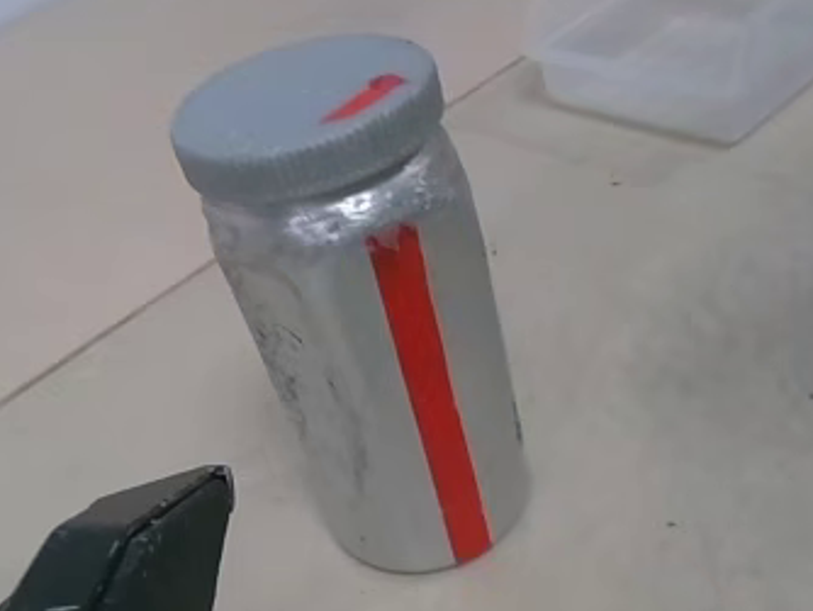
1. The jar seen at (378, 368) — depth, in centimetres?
about 18.3 centimetres
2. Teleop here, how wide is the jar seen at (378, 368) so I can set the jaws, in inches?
about 1.9 inches
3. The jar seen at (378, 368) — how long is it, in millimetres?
about 116 millimetres
